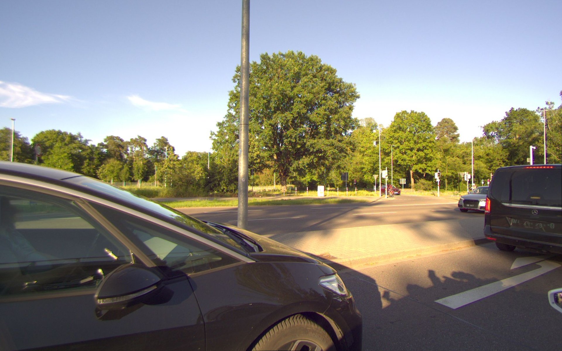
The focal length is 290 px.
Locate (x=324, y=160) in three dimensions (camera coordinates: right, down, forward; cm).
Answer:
(709, -282, 4918)

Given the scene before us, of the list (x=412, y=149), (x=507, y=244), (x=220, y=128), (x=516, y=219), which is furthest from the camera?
(x=412, y=149)

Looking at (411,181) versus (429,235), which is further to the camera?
(411,181)

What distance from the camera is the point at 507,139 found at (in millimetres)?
75769

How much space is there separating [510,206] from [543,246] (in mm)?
870

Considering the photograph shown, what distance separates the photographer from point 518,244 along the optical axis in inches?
223

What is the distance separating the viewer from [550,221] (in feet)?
17.0

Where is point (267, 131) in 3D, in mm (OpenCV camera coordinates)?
(-1974, -5590, 36257)

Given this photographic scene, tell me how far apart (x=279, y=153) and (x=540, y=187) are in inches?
1604

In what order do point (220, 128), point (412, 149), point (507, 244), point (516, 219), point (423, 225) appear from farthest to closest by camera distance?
point (412, 149) > point (220, 128) > point (423, 225) > point (507, 244) > point (516, 219)

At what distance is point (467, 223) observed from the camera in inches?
363

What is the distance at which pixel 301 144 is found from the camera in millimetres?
48631

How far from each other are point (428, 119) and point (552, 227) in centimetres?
7812

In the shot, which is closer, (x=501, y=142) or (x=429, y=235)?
(x=429, y=235)

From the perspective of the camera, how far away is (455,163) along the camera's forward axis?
243 ft

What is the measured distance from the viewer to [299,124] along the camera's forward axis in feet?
136

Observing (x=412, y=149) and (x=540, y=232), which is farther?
(x=412, y=149)

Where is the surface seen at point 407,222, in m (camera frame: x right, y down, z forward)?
(3.97, 1.37, 9.18)

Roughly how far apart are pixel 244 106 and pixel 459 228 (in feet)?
23.0

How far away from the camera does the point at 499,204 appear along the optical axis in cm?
576

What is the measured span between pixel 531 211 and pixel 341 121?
3298 cm

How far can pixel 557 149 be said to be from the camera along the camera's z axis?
5071cm

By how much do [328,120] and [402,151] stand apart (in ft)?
163
